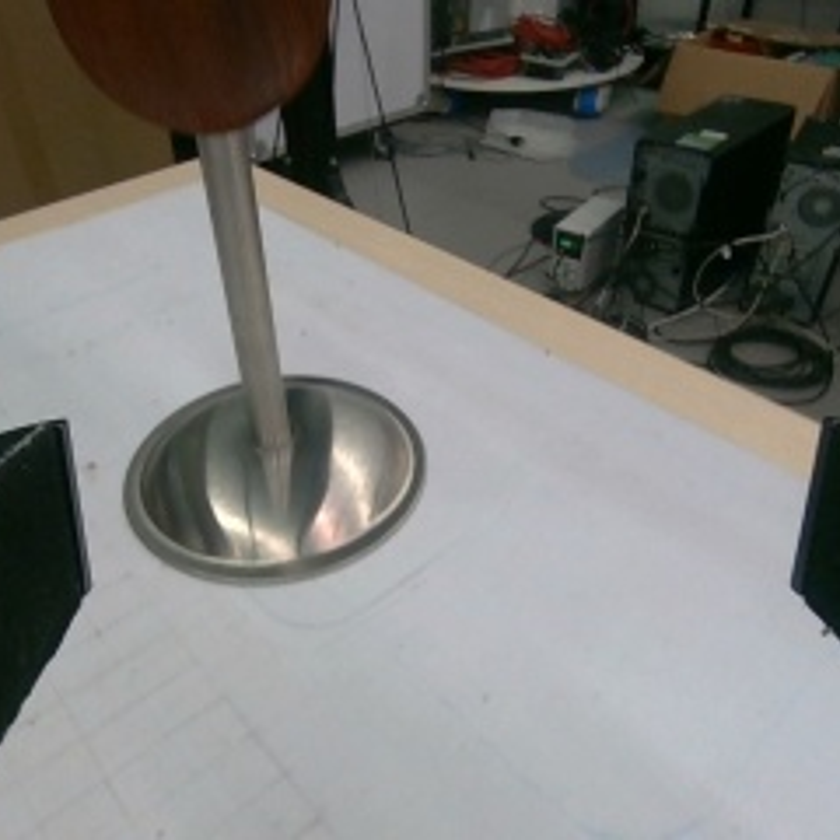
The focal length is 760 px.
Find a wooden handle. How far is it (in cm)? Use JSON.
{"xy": [201, 61], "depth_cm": 20.4}
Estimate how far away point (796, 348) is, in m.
1.552
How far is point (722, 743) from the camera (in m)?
0.256
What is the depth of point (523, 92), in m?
2.835
